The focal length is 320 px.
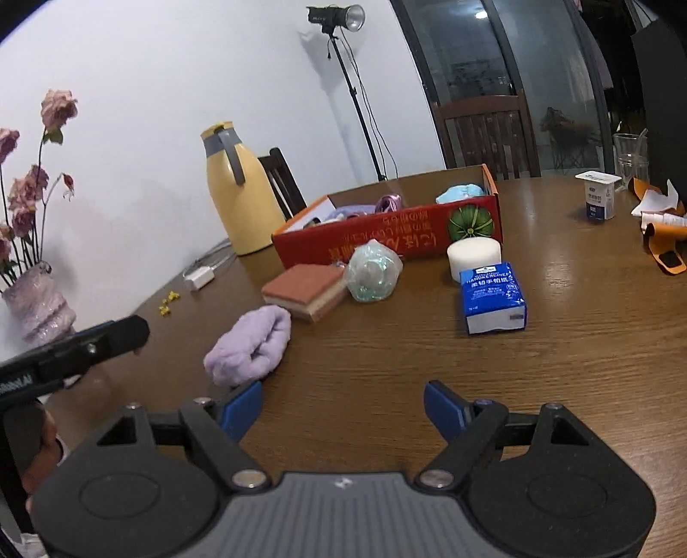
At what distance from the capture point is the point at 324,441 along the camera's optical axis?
0.705 ft

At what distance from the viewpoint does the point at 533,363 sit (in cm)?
20.7

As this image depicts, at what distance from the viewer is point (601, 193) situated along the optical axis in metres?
0.322

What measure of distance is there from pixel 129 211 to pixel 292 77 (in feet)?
4.169

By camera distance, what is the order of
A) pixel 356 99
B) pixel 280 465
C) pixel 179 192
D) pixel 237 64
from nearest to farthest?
pixel 280 465 → pixel 179 192 → pixel 237 64 → pixel 356 99

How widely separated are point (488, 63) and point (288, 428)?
7.541 ft

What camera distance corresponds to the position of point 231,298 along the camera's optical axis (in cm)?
51.5

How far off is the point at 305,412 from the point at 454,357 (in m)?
0.127

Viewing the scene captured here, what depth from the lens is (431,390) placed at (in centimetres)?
12.5

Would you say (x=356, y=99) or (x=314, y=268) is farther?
(x=356, y=99)

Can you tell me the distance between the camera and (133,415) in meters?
0.072

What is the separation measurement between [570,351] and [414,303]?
16.8 cm

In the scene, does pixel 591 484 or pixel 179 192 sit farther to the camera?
pixel 179 192

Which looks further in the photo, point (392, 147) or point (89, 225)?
point (392, 147)

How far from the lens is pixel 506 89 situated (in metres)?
1.490

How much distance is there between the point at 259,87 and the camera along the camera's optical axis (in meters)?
1.166

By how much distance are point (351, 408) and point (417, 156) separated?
1.956 meters

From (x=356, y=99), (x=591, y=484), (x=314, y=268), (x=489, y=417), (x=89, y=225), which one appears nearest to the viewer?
(x=591, y=484)

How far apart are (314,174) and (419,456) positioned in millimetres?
1627

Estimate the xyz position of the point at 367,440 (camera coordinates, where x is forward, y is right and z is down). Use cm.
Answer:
(20.5, 1.6, 8.8)

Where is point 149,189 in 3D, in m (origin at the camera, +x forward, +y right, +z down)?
(0.741, -0.555, -0.348)

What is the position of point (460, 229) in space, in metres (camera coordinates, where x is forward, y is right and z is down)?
(0.366, 0.142, -0.101)

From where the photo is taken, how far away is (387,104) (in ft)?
5.456
